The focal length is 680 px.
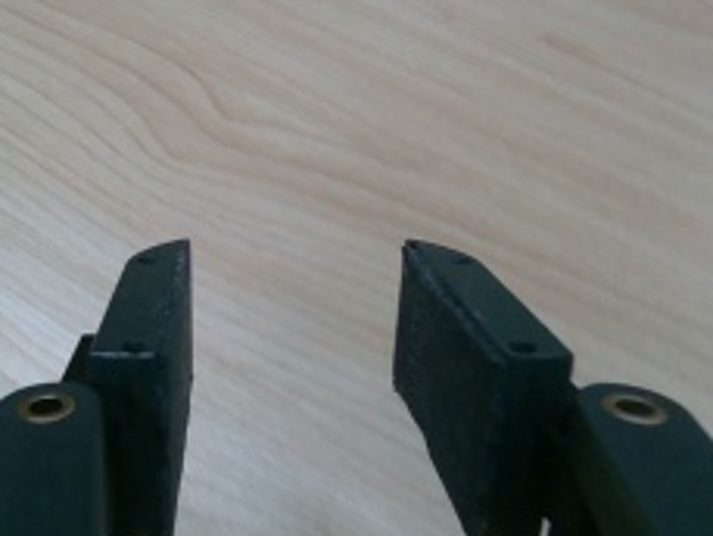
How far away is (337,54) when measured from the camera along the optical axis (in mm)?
250

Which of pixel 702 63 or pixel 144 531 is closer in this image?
pixel 144 531

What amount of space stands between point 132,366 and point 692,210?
7.95 inches

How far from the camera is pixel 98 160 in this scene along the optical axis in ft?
0.676

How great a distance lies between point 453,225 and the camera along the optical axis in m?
0.210

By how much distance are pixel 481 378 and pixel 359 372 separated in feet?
0.332

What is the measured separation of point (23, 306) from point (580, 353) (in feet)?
0.491

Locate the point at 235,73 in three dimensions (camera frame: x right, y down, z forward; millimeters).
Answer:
(-44, -70, 237)

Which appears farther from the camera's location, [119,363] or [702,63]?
[702,63]

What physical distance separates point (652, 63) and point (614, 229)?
0.281ft

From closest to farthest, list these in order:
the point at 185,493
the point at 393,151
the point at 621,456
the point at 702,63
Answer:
the point at 621,456
the point at 185,493
the point at 393,151
the point at 702,63

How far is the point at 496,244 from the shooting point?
20.8 cm

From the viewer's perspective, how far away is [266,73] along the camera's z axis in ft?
0.785

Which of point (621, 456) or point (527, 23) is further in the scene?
point (527, 23)

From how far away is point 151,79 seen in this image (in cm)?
23.0

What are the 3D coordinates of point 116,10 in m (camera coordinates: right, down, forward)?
(-0.093, -0.100, 0.249)

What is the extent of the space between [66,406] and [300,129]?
17.1 cm

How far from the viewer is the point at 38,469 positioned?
0.057 metres

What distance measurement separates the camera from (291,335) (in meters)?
0.181

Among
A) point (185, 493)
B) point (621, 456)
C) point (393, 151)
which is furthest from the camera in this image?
point (393, 151)

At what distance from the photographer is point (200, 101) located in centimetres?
22.7

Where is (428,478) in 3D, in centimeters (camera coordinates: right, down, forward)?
(1.6, 4.9, 16.5)
